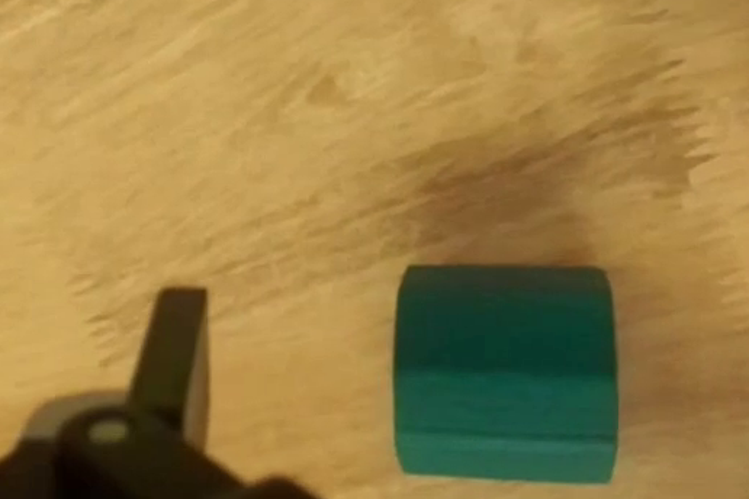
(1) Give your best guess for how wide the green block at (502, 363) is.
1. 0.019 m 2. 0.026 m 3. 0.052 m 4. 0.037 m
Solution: 4. 0.037 m
